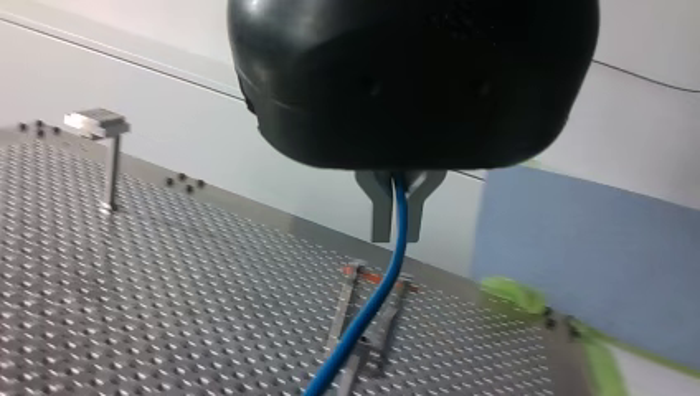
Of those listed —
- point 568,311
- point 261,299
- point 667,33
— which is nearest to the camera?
point 261,299

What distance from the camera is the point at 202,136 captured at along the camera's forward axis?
1218 mm

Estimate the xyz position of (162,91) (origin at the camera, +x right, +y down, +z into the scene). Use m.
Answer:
(-0.462, -0.293, 1.205)

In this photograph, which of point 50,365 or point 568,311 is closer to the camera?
point 50,365

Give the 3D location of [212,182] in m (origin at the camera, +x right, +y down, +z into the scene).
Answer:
(-0.358, -0.078, 1.252)

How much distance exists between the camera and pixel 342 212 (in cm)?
117.7

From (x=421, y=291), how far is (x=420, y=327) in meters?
0.08

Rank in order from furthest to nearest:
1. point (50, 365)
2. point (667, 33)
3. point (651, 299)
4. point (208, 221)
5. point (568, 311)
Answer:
point (667, 33)
point (651, 299)
point (568, 311)
point (208, 221)
point (50, 365)

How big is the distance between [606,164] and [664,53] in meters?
0.26

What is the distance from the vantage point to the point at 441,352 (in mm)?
499

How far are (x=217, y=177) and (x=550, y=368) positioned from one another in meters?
0.94

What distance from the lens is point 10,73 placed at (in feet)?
4.27

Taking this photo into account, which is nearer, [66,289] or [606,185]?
[66,289]

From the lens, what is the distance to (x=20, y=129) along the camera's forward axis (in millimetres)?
721

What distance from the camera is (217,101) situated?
3.863 feet

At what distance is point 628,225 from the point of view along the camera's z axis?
93.9cm

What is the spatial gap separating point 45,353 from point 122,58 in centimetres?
102.4

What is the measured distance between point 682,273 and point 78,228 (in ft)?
2.94

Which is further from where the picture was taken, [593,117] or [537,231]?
[593,117]

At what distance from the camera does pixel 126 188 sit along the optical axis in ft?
2.10

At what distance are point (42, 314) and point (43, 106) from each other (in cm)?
112.6

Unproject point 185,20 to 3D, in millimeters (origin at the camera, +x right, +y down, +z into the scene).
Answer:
(-462, -526, 1370)

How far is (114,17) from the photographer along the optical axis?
4.669 ft
